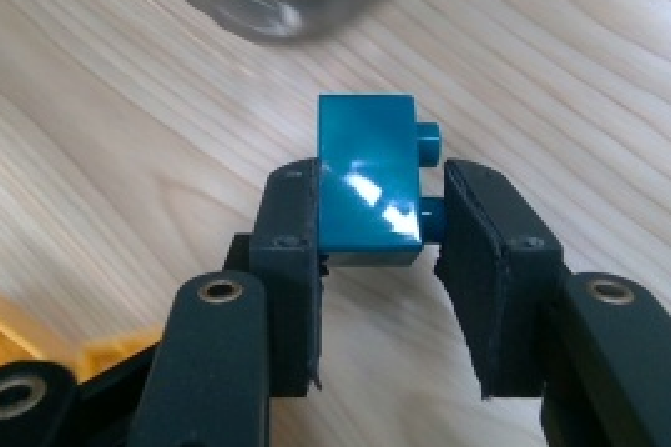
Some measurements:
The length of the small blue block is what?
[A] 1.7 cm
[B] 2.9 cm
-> B
